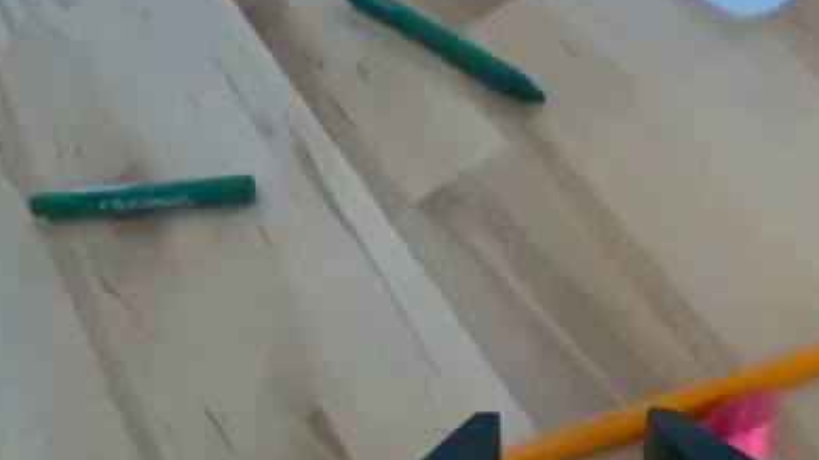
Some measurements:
### How distant is the orange pencil from the gripper fingertips? A rough figure will do.
Roughly 64 mm

